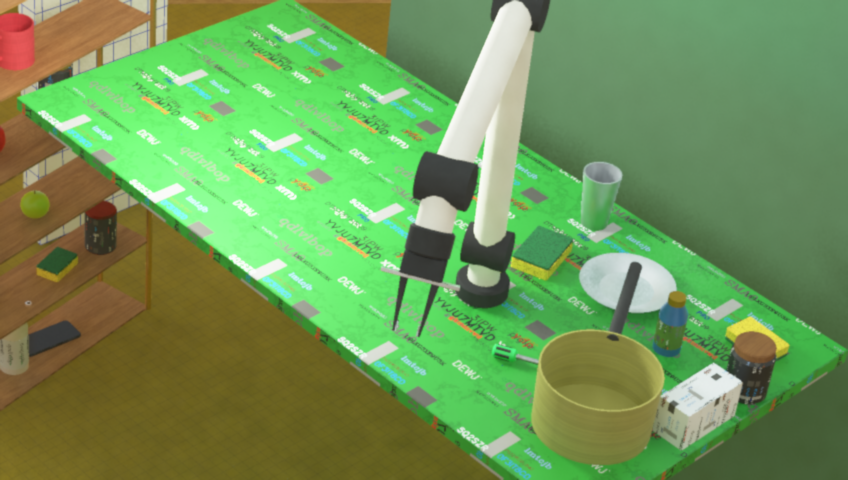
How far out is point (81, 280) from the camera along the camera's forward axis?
454.5 cm

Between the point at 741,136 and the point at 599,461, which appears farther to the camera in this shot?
the point at 741,136

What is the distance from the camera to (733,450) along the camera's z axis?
13.797ft

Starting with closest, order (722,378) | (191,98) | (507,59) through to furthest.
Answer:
(507,59), (722,378), (191,98)

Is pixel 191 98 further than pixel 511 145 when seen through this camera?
Yes

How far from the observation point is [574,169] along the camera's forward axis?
13.948 ft

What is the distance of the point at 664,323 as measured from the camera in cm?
332.3

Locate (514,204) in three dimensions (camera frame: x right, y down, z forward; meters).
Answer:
(0.168, -0.066, 3.679)

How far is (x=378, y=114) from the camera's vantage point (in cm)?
388.3

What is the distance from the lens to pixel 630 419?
3074mm

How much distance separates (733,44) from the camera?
12.458ft

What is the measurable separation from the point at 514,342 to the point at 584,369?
151mm

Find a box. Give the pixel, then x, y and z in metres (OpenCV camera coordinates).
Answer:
[697,406], at (0.434, 0.264, 3.146)

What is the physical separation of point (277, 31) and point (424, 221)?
4.452ft

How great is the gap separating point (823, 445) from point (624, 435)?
104.5 cm

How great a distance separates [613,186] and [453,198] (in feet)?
2.635

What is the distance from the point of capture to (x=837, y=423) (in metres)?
3.957

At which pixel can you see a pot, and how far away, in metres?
[598, 384], 3.271 metres

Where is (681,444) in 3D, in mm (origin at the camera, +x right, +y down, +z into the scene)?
(411, 326, 3162)
